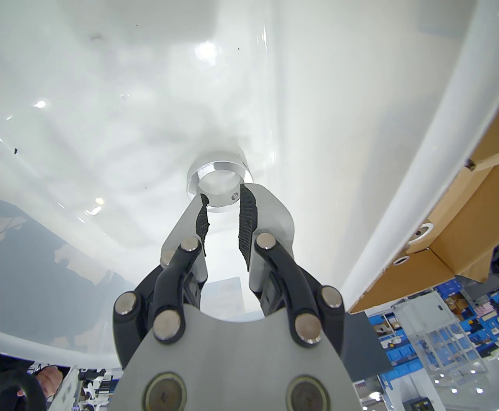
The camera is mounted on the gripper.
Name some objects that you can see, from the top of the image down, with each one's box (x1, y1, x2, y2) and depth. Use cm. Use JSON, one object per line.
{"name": "silver metal ring", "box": [187, 152, 253, 212], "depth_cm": 14.4}
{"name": "brown cardboard box", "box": [350, 249, 454, 313], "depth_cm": 31.5}
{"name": "blue storage bin", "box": [368, 315, 384, 325], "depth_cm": 422.5}
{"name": "blue storage bin", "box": [400, 345, 413, 358], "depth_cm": 339.6}
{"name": "blue storage bin", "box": [387, 349, 403, 361], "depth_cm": 343.6}
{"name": "blue storage bin", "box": [409, 359, 423, 372], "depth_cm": 316.6}
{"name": "blue storage bin", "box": [395, 363, 411, 376], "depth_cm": 318.5}

